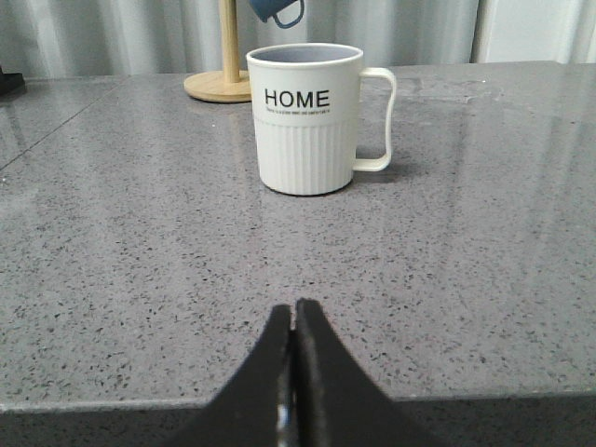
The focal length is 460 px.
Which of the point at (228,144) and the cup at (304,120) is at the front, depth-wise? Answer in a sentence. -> The nearer one is the cup at (304,120).
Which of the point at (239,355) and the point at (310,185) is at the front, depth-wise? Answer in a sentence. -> The nearer one is the point at (239,355).
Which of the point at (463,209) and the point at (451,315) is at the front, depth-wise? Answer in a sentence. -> The nearer one is the point at (451,315).
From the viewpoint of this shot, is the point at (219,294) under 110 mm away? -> No
